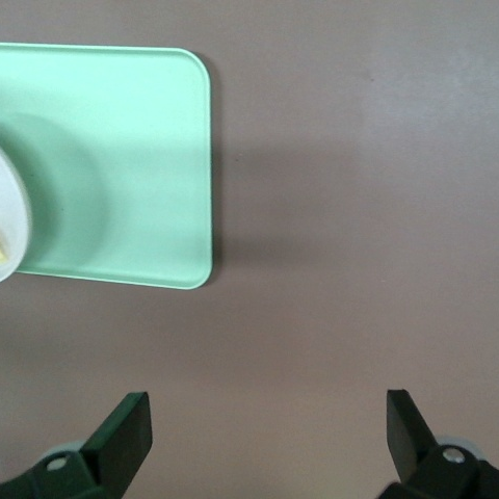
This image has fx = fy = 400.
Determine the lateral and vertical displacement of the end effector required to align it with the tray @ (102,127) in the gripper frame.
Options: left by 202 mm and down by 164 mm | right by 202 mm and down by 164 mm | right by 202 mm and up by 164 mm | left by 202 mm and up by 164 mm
left by 202 mm and up by 164 mm
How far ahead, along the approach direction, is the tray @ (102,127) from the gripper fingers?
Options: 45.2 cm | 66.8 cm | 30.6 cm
30.6 cm
